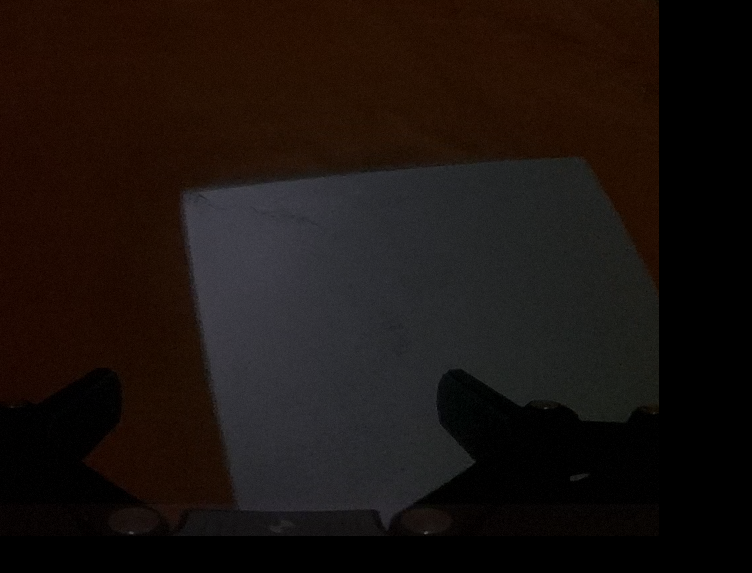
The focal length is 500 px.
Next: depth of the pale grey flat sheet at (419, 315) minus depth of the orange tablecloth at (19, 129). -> about -2.1 in
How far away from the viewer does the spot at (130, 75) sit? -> about 15.2 in
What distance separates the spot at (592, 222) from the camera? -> about 14.1 in
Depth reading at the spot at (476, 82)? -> about 18.2 in
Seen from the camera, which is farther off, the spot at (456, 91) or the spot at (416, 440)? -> the spot at (456, 91)
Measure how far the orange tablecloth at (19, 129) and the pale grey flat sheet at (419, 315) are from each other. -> about 13.5 in
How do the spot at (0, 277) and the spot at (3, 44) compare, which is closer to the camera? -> the spot at (0, 277)
